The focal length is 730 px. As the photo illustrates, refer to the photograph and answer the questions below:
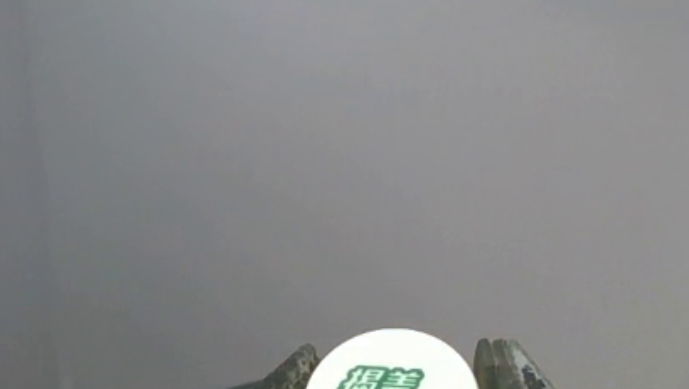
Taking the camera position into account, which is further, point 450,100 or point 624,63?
point 450,100

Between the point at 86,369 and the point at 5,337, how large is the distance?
102 millimetres

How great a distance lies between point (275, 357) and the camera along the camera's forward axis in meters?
0.72

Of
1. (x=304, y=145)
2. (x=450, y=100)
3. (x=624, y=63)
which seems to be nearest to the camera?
(x=624, y=63)

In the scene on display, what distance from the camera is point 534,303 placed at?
0.63 m

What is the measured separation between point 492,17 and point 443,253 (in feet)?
0.68

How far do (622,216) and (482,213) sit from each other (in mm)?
117

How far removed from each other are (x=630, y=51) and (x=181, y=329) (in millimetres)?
496

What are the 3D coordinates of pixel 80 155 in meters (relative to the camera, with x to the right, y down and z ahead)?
(-0.238, -0.034, 0.706)

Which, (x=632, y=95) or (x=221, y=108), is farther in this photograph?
(x=221, y=108)

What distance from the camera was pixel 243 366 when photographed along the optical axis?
0.74 m

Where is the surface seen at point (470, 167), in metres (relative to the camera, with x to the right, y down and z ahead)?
(0.107, -0.022, 0.602)

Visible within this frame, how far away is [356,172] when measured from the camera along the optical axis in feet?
2.08

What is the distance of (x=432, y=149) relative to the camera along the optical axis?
607 millimetres

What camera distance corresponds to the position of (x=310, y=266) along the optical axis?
0.68 meters

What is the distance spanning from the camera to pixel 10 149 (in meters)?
0.70

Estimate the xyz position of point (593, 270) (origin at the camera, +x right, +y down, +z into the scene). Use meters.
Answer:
(0.216, 0.065, 0.600)

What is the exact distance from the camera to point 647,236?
57.5cm

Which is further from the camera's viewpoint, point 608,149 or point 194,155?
point 194,155

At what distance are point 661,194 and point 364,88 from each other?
259 mm

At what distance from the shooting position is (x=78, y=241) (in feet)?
2.42

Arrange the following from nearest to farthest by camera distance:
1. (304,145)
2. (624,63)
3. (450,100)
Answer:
1. (624,63)
2. (450,100)
3. (304,145)

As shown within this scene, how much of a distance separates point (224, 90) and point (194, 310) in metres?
0.22
